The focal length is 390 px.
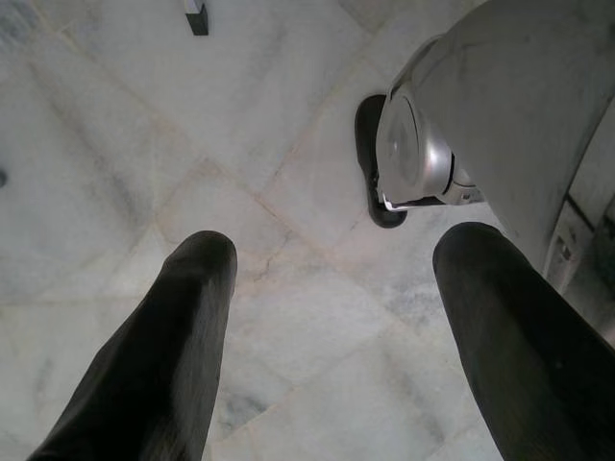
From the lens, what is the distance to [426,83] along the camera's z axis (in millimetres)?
195

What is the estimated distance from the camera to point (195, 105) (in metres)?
0.54

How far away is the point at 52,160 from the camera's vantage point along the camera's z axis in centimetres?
58.3

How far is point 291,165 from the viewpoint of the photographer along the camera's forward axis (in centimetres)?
56.5

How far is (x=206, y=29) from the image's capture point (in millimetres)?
505

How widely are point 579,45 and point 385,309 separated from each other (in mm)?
550

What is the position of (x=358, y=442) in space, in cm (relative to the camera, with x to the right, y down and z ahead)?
(8.9, 38.0, 69.3)

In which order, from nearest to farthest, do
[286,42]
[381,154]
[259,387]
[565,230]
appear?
[565,230] → [381,154] → [286,42] → [259,387]

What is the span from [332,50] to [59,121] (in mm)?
409

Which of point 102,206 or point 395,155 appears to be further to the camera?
point 102,206

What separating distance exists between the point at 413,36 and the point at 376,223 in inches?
10.12

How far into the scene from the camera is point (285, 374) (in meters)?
0.66

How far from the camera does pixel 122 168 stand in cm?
58.1

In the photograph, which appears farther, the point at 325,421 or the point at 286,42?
the point at 325,421

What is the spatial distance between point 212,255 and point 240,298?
558mm

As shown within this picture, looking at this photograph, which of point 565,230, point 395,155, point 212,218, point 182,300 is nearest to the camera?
point 182,300

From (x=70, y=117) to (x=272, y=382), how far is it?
52.6 cm

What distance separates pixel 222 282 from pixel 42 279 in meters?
0.70

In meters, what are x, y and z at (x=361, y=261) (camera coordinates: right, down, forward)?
(0.081, 0.047, 0.602)

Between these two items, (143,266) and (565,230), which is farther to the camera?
(143,266)

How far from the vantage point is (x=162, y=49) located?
1.717 ft

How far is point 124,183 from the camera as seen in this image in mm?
588

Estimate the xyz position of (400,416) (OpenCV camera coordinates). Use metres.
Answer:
(0.158, 0.324, 0.673)
